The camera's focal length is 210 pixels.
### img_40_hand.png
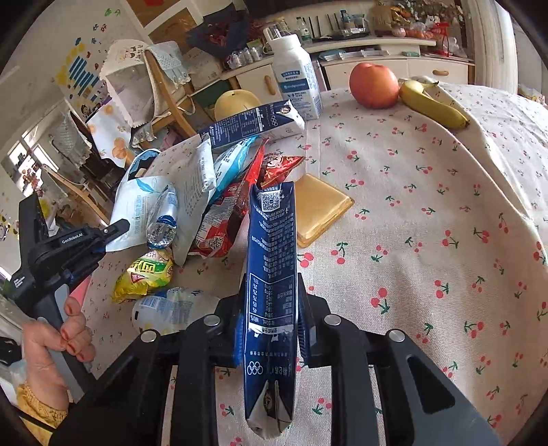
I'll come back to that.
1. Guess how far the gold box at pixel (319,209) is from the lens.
The depth of the gold box at pixel (319,209) is 170 millimeters.
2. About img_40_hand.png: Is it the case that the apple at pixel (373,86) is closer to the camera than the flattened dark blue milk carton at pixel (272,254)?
No.
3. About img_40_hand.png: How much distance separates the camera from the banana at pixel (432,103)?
In camera coordinates, the banana at pixel (432,103) has a depth of 178 millimeters.
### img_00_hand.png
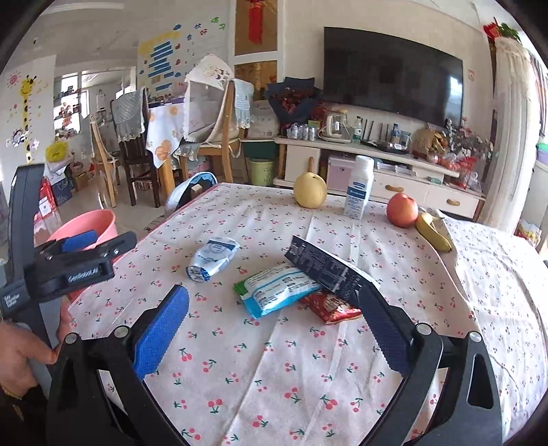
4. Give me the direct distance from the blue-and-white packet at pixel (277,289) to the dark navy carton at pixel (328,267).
Going straight from the blue-and-white packet at pixel (277,289) to the dark navy carton at pixel (328,267) covers 67 millimeters.
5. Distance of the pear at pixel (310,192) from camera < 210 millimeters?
No.
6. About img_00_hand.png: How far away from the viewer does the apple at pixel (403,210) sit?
Measured from the camera, the apple at pixel (403,210) is 401 millimeters away.
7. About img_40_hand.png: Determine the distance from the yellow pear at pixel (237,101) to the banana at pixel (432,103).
The yellow pear at pixel (237,101) and the banana at pixel (432,103) are 284 millimeters apart.
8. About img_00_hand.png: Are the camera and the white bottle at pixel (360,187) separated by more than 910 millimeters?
No.
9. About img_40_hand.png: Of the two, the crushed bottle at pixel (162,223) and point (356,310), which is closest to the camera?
The crushed bottle at pixel (162,223) and point (356,310) differ in depth, and the closer of them is point (356,310).
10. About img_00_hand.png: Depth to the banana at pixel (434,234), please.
The z-distance from the camera to the banana at pixel (434,234) is 347 millimeters.
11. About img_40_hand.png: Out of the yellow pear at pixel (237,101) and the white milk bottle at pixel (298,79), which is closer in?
For the yellow pear at pixel (237,101) versus the white milk bottle at pixel (298,79), closer to the camera is the white milk bottle.
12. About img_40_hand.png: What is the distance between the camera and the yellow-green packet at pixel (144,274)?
Measured from the camera, the yellow-green packet at pixel (144,274) is 153 millimeters away.
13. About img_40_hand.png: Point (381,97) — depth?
Point (381,97) appears at a camera distance of 230 millimeters.
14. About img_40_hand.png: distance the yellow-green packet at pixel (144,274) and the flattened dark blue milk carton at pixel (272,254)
The 3D distance between the yellow-green packet at pixel (144,274) and the flattened dark blue milk carton at pixel (272,254) comes to 122 millimeters.
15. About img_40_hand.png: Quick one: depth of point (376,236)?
Point (376,236) lies at roughly 148 millimeters from the camera.
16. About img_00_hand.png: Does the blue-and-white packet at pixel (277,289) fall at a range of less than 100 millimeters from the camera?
No.
